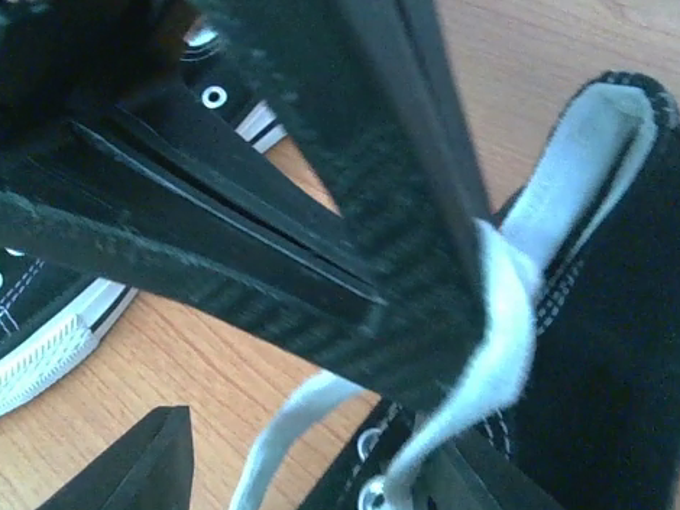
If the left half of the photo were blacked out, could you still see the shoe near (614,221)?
yes
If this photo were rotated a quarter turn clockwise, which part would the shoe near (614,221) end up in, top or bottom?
bottom
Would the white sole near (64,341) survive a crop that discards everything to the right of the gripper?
yes
